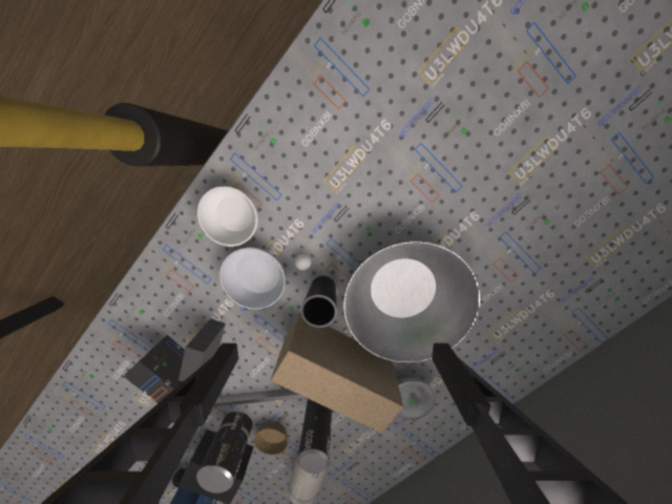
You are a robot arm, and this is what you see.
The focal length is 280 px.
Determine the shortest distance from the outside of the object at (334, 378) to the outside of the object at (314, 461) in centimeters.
about 7.1 cm
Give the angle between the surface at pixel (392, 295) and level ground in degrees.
about 0°
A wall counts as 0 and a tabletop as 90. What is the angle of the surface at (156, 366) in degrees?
about 1°
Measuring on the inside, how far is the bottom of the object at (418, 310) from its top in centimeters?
about 6.4 cm
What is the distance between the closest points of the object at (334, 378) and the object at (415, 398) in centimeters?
about 1.5 cm
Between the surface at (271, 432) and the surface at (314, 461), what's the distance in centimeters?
about 19.3 cm
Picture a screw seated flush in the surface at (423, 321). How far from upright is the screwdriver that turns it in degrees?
about 35°
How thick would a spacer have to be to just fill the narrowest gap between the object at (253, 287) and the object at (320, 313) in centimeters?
about 4.0 cm
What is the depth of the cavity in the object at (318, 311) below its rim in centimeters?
about 8.5 cm
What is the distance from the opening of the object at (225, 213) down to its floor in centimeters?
about 2.9 cm
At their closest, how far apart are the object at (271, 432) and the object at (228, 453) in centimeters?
about 0.9 cm
